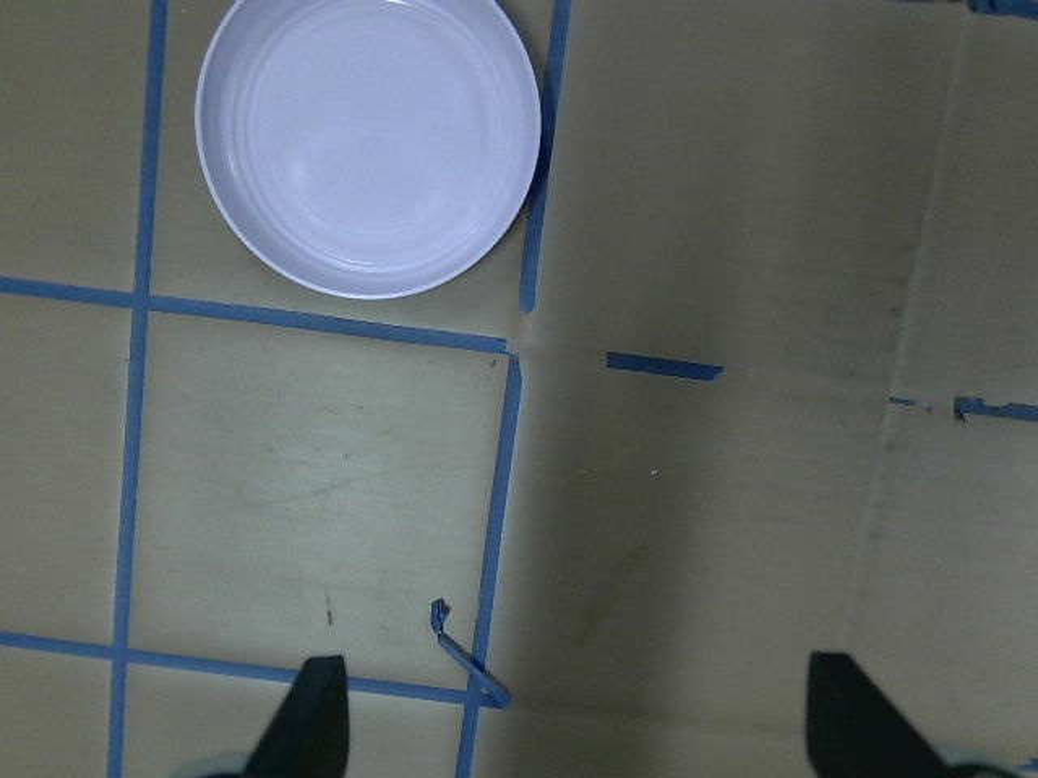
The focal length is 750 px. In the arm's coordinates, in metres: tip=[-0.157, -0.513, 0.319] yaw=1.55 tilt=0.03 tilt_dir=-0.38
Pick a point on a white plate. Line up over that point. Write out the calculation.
White plate: pixel (368, 143)
Where the gripper would land: (548, 414)
Gap right in the picture ~ -0.108 m
Gap up in the picture ~ 0.168 m
Picture right, in the arm's axes = (cos(yaw), sin(yaw)) = (cos(1.55), sin(1.55)) = (0.021, 1.000)
Picture up, in the arm's axes = (-sin(yaw), cos(yaw)) = (-1.000, 0.021)
Move = gap right * picture right + gap up * picture up = -0.108 * (0.021, 1.000) + 0.168 * (-1.000, 0.021) = (-0.170, -0.104) m
Goal = tip + move = (-0.157, -0.513) + (-0.170, -0.104) = (-0.327, -0.617) m
Length of the move = sqrt((-0.170)**2 + (-0.104)**2) = 0.199 m
Lined up before the move (within 0.02 m)? 0.199 >= 0.02, so no
